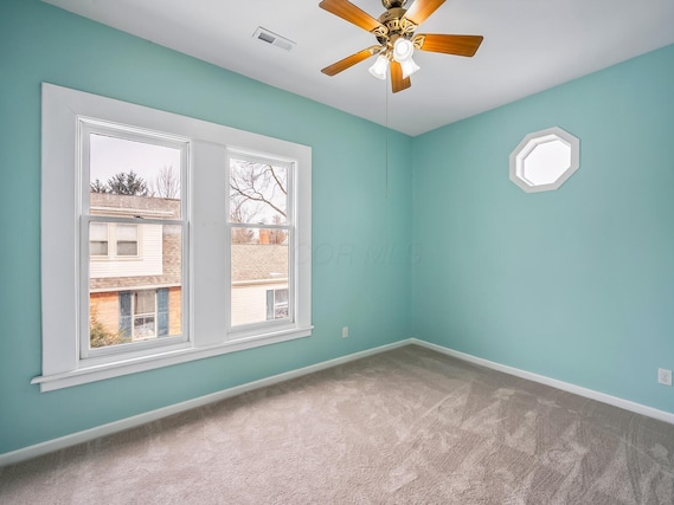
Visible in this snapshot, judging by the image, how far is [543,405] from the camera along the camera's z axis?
2.55 metres

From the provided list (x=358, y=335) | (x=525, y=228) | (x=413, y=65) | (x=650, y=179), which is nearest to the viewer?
(x=413, y=65)

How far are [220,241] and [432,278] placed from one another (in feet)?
8.58

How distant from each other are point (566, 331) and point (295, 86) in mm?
3392

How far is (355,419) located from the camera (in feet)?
7.81

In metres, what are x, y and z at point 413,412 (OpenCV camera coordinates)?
(0.61, 1.27, 2.47)

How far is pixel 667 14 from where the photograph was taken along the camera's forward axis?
1.96 meters

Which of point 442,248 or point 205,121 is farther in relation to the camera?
point 442,248

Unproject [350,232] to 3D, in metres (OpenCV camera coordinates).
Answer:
(0.15, -0.23, 3.58)

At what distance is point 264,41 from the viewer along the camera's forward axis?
2321mm

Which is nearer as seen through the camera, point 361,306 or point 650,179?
point 650,179

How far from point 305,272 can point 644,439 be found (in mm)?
2860

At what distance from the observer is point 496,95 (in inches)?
120

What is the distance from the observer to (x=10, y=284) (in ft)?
6.36

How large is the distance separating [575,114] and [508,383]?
255 centimetres

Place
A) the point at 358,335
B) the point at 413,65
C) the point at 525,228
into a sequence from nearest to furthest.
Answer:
the point at 413,65, the point at 525,228, the point at 358,335

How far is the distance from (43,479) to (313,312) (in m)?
2.13

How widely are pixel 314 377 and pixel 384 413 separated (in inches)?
35.1

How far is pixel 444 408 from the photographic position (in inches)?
98.8

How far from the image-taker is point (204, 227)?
260 centimetres

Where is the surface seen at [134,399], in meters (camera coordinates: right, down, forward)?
(-1.46, 1.06, 2.31)

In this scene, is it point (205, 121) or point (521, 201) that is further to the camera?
point (521, 201)

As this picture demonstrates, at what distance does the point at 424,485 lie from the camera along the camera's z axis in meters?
1.71
